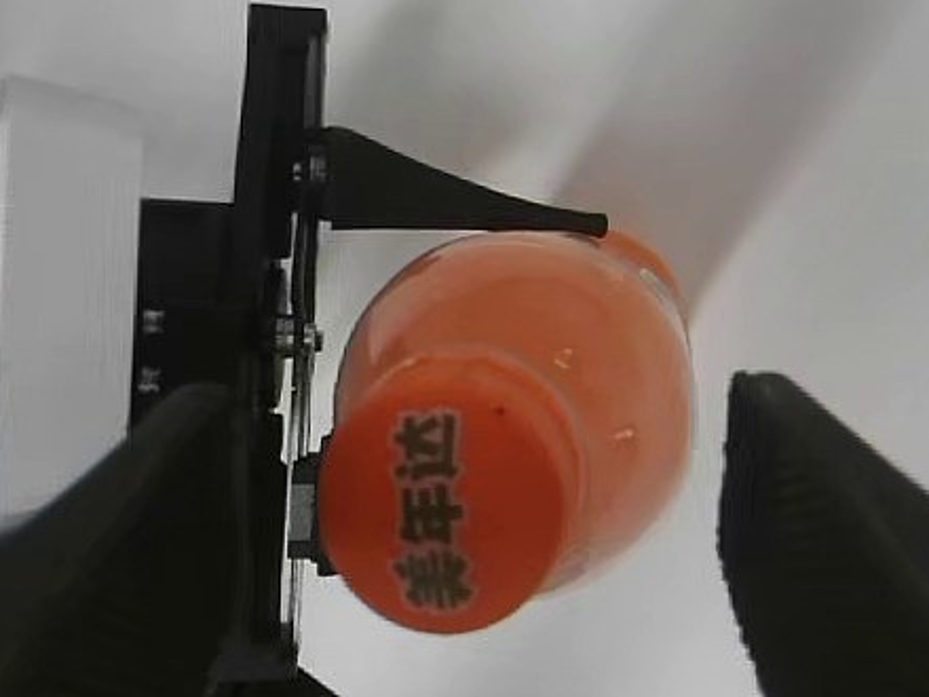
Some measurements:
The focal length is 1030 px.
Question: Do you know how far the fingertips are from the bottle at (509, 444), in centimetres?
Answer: 0.6cm in a straight line.

